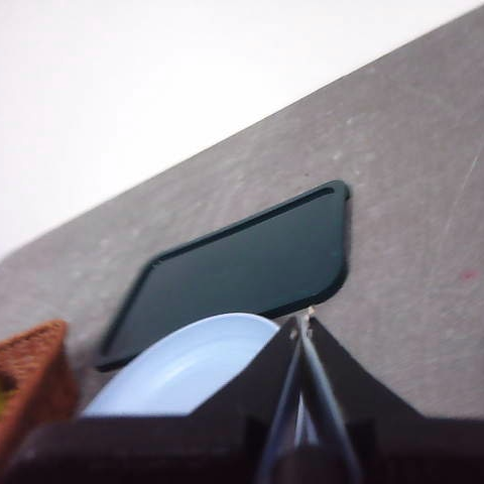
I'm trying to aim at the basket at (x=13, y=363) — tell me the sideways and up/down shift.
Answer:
272 millimeters left, then 191 millimeters down.
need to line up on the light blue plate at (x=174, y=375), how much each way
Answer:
95 millimeters left, then 143 millimeters down.
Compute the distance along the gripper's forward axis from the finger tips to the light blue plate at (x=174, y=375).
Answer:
About 174 millimeters.
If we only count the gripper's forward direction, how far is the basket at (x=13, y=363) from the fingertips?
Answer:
About 254 millimeters.
